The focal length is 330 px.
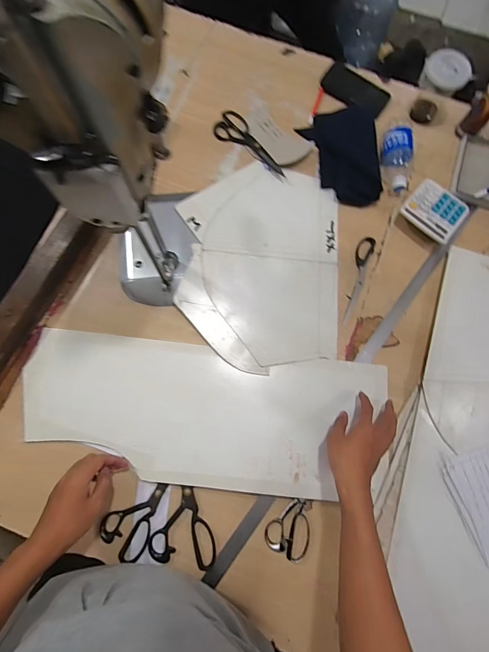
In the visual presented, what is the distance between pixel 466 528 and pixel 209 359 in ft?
1.80

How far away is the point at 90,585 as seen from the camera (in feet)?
1.38

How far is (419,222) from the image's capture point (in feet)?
2.38

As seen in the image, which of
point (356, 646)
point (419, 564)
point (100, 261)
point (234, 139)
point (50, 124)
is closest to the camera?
point (50, 124)

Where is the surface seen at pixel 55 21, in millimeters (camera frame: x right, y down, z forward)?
(-129, -208, 226)

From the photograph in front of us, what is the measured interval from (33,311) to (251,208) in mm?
496

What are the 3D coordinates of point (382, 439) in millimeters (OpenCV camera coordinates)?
(234, 194, 563)

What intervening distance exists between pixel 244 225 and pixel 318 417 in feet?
1.41

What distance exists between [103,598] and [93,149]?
50.3cm

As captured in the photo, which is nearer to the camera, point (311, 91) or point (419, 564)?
point (419, 564)

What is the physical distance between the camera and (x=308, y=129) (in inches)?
31.47

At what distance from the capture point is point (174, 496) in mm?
594

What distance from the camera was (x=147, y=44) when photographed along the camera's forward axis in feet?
0.94

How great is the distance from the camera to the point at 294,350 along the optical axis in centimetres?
66.9

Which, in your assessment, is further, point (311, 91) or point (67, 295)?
point (311, 91)

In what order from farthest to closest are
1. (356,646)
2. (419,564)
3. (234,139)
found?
(234,139) → (419,564) → (356,646)

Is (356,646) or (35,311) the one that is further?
(35,311)

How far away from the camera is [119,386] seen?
646mm

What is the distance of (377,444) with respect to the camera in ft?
1.81

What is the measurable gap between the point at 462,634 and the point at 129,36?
933 millimetres

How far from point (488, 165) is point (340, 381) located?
0.66 metres

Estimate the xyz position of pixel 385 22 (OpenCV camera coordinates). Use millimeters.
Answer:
(776, -1673, 1829)

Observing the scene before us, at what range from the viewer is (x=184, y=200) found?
73.4 centimetres
